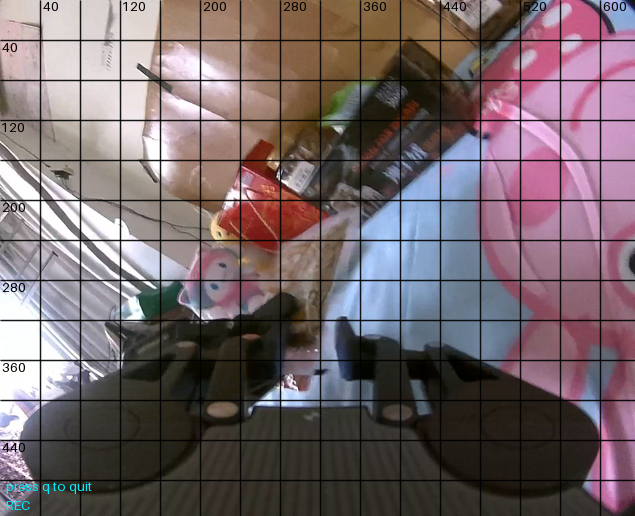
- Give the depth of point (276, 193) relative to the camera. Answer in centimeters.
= 52.1
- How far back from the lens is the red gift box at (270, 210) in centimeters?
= 55.8
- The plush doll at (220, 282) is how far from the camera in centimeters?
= 61.7
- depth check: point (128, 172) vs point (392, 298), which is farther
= point (128, 172)
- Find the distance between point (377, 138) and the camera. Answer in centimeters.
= 24.1
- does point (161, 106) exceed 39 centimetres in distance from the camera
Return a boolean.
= True
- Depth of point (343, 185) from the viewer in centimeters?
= 30.0
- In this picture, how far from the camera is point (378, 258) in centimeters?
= 24.8
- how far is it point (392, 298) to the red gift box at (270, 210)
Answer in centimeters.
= 40.3
